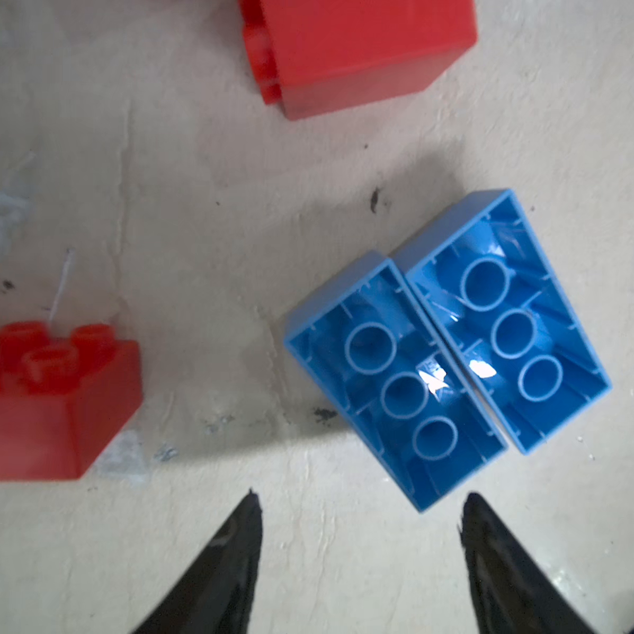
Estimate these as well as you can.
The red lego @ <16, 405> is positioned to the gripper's left.
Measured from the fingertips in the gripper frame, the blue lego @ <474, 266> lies 3 centimeters to the right, 6 centimeters up and 2 centimeters forward.
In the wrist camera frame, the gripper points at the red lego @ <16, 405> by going up.
